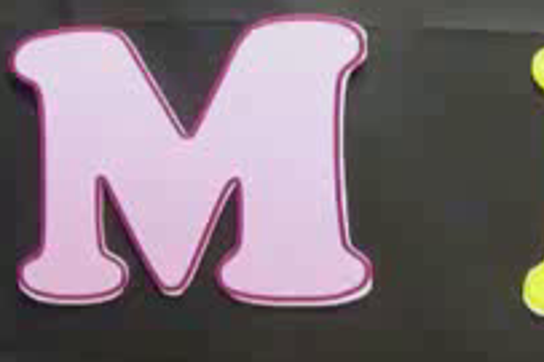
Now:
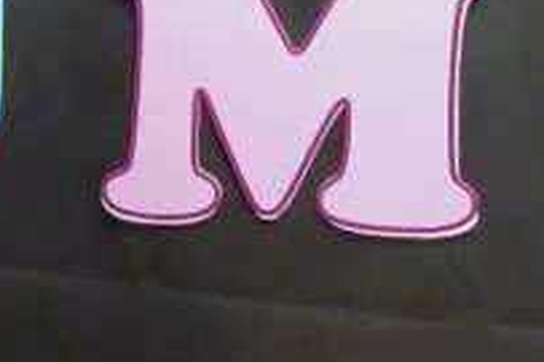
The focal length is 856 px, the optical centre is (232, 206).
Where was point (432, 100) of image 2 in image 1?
[320, 173]
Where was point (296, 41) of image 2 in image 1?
[186, 126]
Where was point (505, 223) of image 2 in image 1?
[399, 287]
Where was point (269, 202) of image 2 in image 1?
[172, 279]
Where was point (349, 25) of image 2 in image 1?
[235, 107]
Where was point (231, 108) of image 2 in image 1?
[131, 193]
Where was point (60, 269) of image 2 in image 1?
out of view
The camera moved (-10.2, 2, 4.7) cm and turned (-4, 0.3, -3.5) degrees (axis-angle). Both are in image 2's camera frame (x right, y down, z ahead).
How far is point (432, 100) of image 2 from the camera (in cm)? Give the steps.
Match in image 1: (320, 173)
Lens distortion: too large to triangulate
Estimated depth: about 78.1 cm
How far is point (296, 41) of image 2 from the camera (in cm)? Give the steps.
Match in image 1: (186, 126)
Lens distortion: too large to triangulate
Estimated depth: about 79.3 cm
